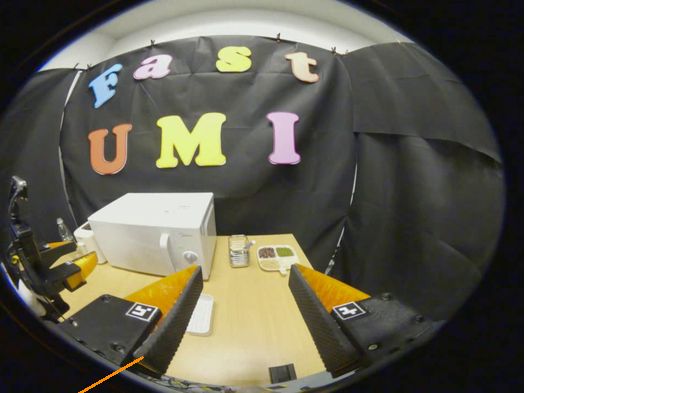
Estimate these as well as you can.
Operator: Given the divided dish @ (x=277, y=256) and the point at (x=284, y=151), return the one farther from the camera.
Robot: Looks like the point at (x=284, y=151).
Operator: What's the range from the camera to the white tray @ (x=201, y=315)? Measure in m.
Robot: The depth is 0.342 m.
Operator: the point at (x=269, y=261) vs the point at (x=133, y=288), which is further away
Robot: The point at (x=269, y=261), by depth.
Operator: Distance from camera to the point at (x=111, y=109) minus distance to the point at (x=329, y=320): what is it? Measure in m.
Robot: Approximately 0.514 m.
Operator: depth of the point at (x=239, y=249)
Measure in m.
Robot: Its depth is about 0.616 m.
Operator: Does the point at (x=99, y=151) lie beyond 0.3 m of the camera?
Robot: yes
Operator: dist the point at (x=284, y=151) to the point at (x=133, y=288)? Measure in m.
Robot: Straight line: 0.912 m.
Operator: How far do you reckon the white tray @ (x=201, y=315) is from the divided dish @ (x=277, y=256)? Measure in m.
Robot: Approximately 0.390 m.
